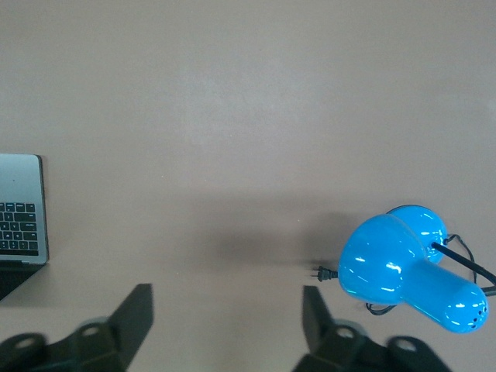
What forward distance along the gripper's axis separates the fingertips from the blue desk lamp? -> 16.0 centimeters
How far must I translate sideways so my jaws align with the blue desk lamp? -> right: 16.8 centimeters
